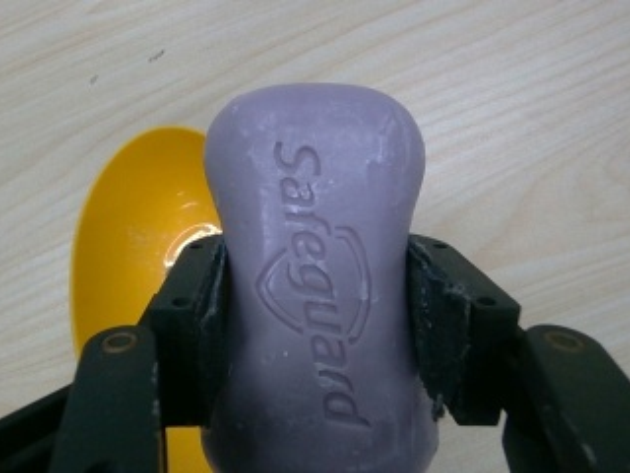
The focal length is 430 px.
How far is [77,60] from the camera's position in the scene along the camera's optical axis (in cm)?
20.4

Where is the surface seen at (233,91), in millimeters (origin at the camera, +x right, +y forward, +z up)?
(-40, 203, 70)

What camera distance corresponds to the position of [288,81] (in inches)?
8.06

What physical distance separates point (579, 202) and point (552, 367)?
16.4 centimetres

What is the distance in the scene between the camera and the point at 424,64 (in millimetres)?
208

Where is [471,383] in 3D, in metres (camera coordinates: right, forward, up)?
(0.026, 0.074, -0.025)

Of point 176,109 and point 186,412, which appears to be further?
point 176,109

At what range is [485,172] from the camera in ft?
0.659

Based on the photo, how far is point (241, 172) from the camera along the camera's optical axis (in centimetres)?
8.2

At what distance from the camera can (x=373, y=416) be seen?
8.0cm

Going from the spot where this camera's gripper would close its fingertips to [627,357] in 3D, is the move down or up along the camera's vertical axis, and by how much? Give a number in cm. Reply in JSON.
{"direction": "down", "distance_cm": 4.4}

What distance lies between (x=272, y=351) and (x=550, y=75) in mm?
199

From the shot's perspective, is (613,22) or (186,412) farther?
(613,22)

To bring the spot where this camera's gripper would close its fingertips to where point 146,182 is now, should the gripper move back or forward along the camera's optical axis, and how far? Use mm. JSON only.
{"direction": "forward", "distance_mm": 36}

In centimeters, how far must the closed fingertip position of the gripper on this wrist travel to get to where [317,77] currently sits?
12.4

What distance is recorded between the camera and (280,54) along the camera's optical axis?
0.207 metres

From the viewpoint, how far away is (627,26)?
0.214m

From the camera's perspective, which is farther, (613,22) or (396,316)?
(613,22)

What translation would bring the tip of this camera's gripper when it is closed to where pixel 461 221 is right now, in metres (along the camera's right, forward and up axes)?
(0.065, 0.083, 0.014)

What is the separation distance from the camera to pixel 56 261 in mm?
189

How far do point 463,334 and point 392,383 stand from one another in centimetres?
1.9

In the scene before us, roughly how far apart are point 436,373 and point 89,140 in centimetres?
19.0

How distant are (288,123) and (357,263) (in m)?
0.030

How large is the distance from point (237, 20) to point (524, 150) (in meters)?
0.150

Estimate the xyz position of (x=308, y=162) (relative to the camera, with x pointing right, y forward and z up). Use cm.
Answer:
(-0.1, 8.1, 1.4)
